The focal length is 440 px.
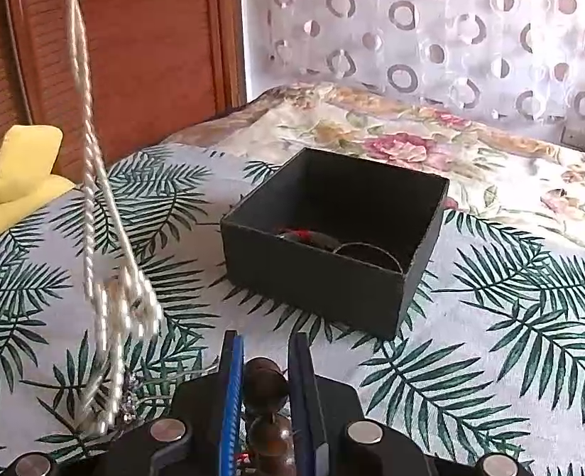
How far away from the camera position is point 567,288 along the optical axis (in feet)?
0.972

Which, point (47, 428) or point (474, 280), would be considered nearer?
point (47, 428)

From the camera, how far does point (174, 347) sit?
0.268m

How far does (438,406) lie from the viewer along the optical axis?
0.226m

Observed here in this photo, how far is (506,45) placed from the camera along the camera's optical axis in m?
1.684

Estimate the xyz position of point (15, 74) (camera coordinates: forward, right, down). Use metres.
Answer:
(0.770, -0.602, -0.362)

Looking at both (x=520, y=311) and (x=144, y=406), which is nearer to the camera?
(x=144, y=406)

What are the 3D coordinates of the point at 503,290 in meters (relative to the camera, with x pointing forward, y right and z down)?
(0.300, 0.158, 0.039)

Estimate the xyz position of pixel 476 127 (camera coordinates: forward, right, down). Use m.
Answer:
(1.282, 0.592, -0.350)

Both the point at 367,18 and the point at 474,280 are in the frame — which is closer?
the point at 474,280

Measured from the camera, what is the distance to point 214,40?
1313mm

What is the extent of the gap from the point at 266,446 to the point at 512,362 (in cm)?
20.3

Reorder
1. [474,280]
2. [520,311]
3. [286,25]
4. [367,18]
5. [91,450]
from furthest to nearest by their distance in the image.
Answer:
1. [286,25]
2. [367,18]
3. [474,280]
4. [520,311]
5. [91,450]

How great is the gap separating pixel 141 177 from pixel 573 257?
0.443 meters

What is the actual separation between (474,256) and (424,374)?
0.428 ft

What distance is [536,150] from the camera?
3.884ft

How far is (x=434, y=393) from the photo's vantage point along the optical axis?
23.3 cm

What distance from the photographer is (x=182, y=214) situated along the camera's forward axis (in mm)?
398

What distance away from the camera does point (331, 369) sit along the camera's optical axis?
0.828 ft

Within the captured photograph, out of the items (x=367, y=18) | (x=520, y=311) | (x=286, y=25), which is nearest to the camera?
(x=520, y=311)

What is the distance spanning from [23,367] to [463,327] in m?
0.299

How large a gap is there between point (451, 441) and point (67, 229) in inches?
14.62

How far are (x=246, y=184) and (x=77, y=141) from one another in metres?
0.730
